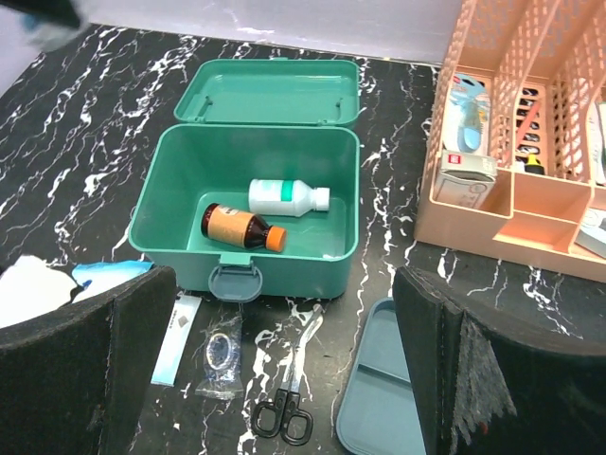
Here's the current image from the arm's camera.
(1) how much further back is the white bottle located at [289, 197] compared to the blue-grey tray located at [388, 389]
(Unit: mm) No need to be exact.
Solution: 68 millimeters
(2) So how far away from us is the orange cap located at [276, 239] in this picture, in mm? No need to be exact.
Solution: 436 millimeters
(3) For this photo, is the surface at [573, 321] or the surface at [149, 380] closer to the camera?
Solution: the surface at [149, 380]
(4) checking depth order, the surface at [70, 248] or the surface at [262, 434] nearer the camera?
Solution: the surface at [262, 434]
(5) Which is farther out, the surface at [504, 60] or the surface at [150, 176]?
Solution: the surface at [504, 60]
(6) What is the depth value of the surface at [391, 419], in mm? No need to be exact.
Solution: 373 millimeters
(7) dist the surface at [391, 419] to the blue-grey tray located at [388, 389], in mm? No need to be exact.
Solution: 29 millimeters
